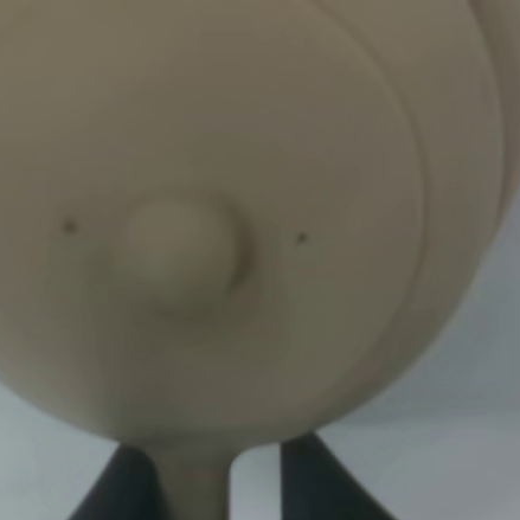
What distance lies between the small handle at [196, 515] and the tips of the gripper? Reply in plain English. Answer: Right now, the small handle at [196, 515] is 12 millimeters from the gripper tips.
